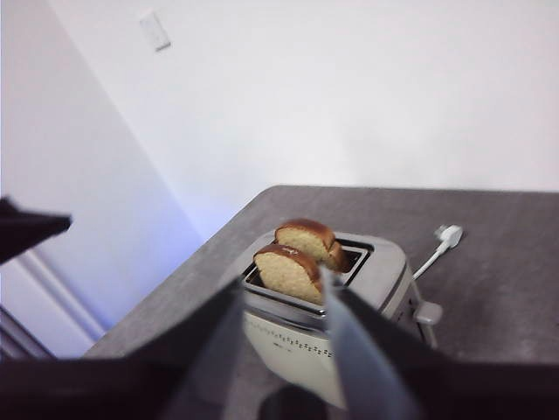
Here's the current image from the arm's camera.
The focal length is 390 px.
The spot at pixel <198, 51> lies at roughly 106 centimetres from the camera.
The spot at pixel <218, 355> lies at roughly 10 centimetres from the camera.
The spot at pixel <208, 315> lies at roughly 10 centimetres from the camera.
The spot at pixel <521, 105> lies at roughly 65 centimetres from the camera.
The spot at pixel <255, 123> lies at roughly 109 centimetres from the camera.
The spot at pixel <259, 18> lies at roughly 87 centimetres from the camera.
